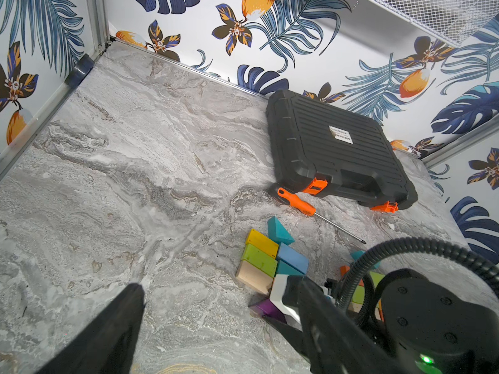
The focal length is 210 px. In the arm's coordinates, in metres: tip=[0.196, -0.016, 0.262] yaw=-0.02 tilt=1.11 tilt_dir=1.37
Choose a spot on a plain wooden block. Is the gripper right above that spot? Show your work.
Plain wooden block: at (254, 278)
Going straight down, the gripper lands at: (163, 320)
Gap right in the picture ≈ 0.140 m
Gap up in the picture ≈ 0.056 m
Picture right, in the arm's axes = (cos(yaw), sin(yaw)) = (cos(-0.02), sin(-0.02)) = (1.000, -0.020)
Picture up, in the arm's axes = (-sin(yaw), cos(yaw)) = (0.020, 1.000)
Move = gap right × picture right + gap up × picture up = 0.140 × (1.000, -0.020) + 0.056 × (0.020, 1.000) = (0.141, 0.053) m
Target = tip + move = (0.196, -0.016) + (0.141, 0.053) = (0.337, 0.037) m
Length of the move = √(0.141² + 0.053²) = 0.151 m
Lined up (within 0.02 m)? 0.151 ≥ 0.02, so no
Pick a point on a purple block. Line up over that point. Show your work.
Purple block: at (264, 308)
Going straight down, the gripper lands at: (163, 320)
Gap right in the picture ≈ 0.157 m
Gap up in the picture ≈ 0.016 m
Picture right, in the arm's axes = (cos(yaw), sin(yaw)) = (cos(-0.02), sin(-0.02)) = (1.000, -0.020)
Picture up, in the arm's axes = (-sin(yaw), cos(yaw)) = (0.020, 1.000)
Move = gap right × picture right + gap up × picture up = 0.157 × (1.000, -0.020) + 0.016 × (0.020, 1.000) = (0.157, 0.013) m
Target = tip + move = (0.196, -0.016) + (0.157, 0.013) = (0.353, -0.003) m
Length of the move = √(0.157² + 0.013²) = 0.158 m
Lined up before the move (within 0.02 m)? 0.158 ≥ 0.02, so no
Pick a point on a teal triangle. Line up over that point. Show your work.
Teal triangle: at (279, 235)
Going straight down, the gripper lands at: (163, 320)
Gap right in the picture ≈ 0.195 m
Gap up in the picture ≈ 0.127 m
Picture right, in the arm's axes = (cos(yaw), sin(yaw)) = (cos(-0.02), sin(-0.02)) = (1.000, -0.020)
Picture up, in the arm's axes = (-sin(yaw), cos(yaw)) = (0.020, 1.000)
Move = gap right × picture right + gap up × picture up = 0.195 × (1.000, -0.020) + 0.127 × (0.020, 1.000) = (0.198, 0.123) m
Target = tip + move = (0.196, -0.016) + (0.198, 0.123) = (0.394, 0.107) m
Length of the move = √(0.198² + 0.123²) = 0.233 m
Lined up before the move (within 0.02 m)? 0.233 ≥ 0.02, so no
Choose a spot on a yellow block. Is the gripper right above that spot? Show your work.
Yellow block: at (256, 239)
Going straight down, the gripper lands at: (163, 320)
Gap right in the picture ≈ 0.151 m
Gap up in the picture ≈ 0.119 m
Picture right, in the arm's axes = (cos(yaw), sin(yaw)) = (cos(-0.02), sin(-0.02)) = (1.000, -0.020)
Picture up, in the arm's axes = (-sin(yaw), cos(yaw)) = (0.020, 1.000)
Move = gap right × picture right + gap up × picture up = 0.151 × (1.000, -0.020) + 0.119 × (0.020, 1.000) = (0.153, 0.116) m
Target = tip + move = (0.196, -0.016) + (0.153, 0.116) = (0.349, 0.100) m
Length of the move = √(0.153² + 0.116²) = 0.192 m
Lined up (within 0.02 m)? 0.192 ≥ 0.02, so no
